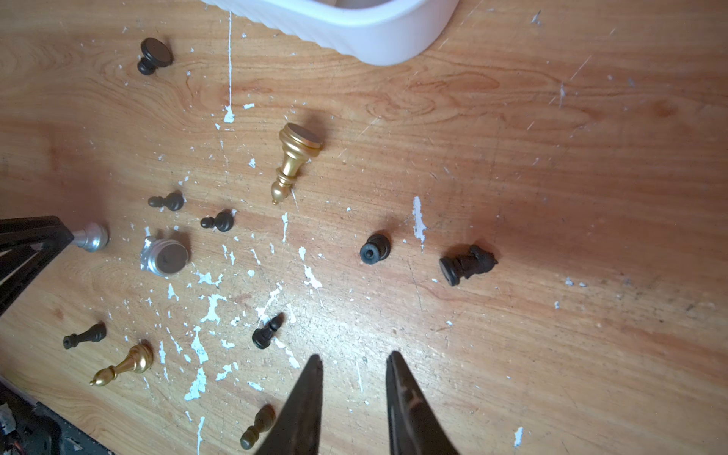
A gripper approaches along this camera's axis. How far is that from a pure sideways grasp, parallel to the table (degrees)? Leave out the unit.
74

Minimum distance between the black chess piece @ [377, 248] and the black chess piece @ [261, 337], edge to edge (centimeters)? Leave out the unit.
9

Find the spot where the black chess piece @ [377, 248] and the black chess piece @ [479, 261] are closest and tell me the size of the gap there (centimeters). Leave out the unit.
3

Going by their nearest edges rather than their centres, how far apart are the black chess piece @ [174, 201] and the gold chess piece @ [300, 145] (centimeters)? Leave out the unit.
10

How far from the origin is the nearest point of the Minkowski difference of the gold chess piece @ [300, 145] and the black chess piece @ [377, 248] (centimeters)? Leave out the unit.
6

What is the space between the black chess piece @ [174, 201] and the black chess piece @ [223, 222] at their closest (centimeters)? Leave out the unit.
5

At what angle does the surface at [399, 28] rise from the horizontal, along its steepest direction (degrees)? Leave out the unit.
77

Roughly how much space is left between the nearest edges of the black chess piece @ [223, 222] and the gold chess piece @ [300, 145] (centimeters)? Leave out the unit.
5

